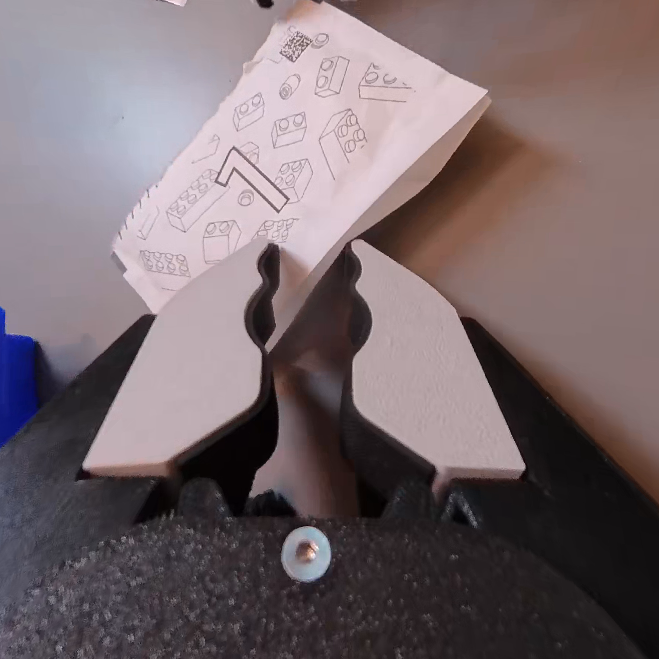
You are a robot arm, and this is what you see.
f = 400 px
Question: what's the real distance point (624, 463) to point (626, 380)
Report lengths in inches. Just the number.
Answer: 0.9

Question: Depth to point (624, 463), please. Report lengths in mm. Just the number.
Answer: 121

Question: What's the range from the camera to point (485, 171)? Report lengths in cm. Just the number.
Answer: 13.2

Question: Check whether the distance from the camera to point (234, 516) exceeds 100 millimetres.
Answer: Yes

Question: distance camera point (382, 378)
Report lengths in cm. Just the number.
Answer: 8.0

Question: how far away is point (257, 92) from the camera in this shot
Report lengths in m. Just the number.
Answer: 0.150

